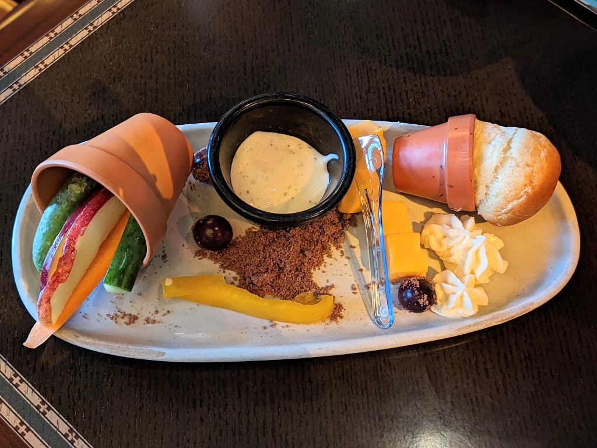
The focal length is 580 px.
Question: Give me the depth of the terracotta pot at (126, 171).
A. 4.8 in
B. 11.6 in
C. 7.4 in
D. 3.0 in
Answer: B

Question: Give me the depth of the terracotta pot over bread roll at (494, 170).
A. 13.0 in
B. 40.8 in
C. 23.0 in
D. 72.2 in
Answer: A

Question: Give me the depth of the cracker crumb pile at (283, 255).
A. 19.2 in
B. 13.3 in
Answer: B

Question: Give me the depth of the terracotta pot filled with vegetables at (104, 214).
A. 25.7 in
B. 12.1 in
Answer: B

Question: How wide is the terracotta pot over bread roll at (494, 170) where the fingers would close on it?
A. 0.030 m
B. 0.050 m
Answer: B

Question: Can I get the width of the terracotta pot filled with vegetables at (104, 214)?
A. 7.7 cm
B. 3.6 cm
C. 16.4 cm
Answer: A

